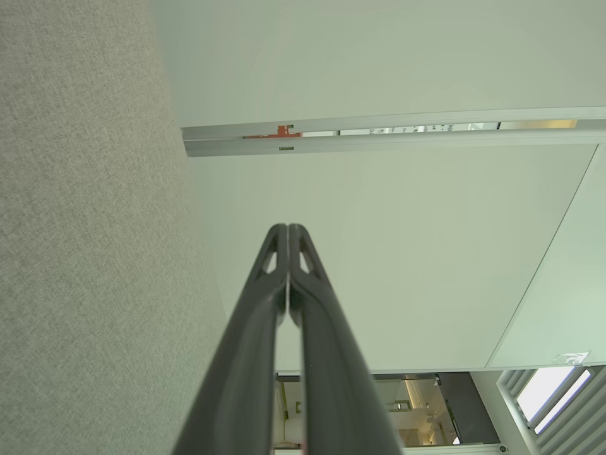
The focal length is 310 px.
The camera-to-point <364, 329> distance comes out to 112.0 centimeters.
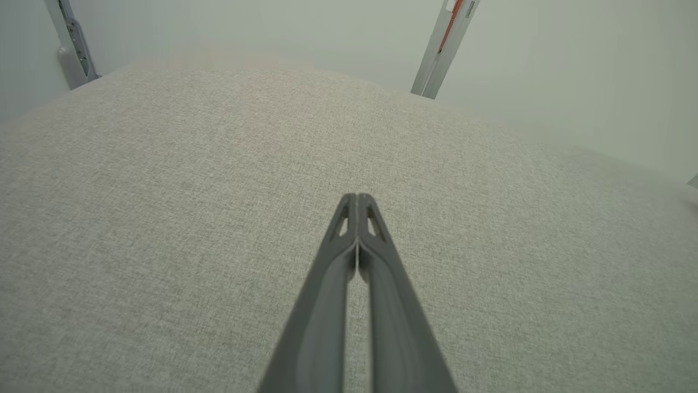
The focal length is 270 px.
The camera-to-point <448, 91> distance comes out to 74.8 centimeters.
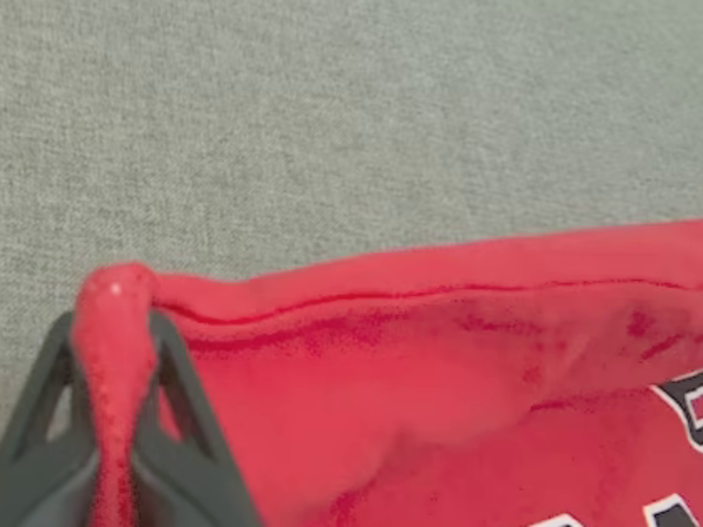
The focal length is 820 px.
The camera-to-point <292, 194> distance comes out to 21.4 centimeters.
